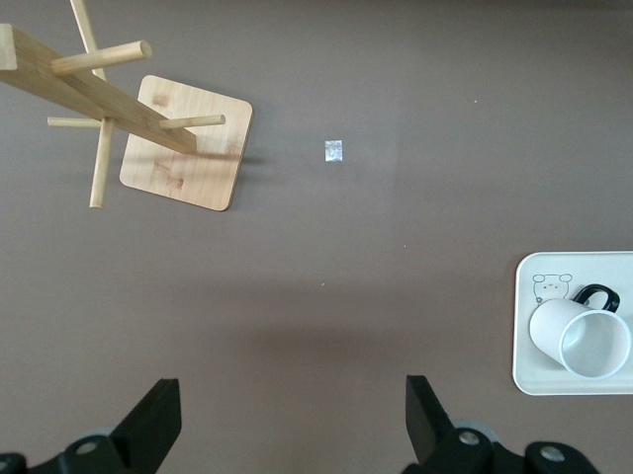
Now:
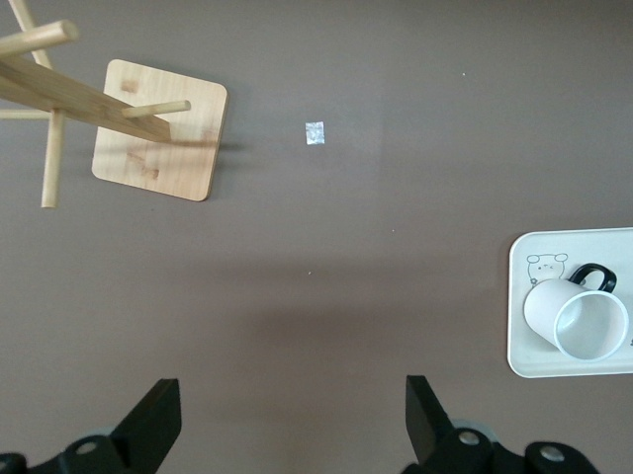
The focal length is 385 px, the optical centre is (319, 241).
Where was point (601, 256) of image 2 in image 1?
[605, 277]
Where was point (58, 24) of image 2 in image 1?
[137, 43]
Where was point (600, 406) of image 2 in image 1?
[604, 427]
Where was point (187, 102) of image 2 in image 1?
[222, 116]
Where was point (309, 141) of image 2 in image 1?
[327, 158]
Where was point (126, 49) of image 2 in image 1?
[158, 66]
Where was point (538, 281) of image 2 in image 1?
[543, 300]
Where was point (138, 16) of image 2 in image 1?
[173, 36]
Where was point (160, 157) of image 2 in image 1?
[186, 168]
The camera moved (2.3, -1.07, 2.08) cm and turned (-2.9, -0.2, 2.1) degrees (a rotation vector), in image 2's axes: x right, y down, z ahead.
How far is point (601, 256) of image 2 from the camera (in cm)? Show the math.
In image 1: (605, 277)
Lens distortion: small
Without the rotation = (605, 277) rotated by (2.9, 0.2, -2.1) degrees = (607, 247)
Shift in y = 247 - 256 = -9 px, too small to triangulate
Depth by eye: about 54.8 cm
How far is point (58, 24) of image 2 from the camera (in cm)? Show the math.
In image 1: (137, 43)
Lens distortion: small
Without the rotation = (137, 43) rotated by (2.9, 0.2, -2.1) degrees = (126, 25)
Shift in x = 126 - 58 = 68 px
Pixels from centre = 126 - 319 = -193 px
Depth = (focal length * move right - pixels from centre * move ahead) / shift = (385 * 2.3 - (-193) * 2.08) / 68 = (885.5 - (-401.44)) / 68 = 1286.94 / 68 = 18.9 cm
